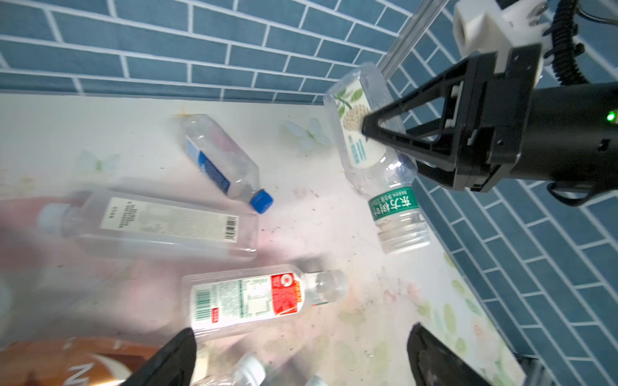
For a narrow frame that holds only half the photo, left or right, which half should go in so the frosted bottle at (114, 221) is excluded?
right

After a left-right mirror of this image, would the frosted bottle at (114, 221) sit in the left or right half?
right

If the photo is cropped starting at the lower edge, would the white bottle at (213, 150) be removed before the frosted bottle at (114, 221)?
no

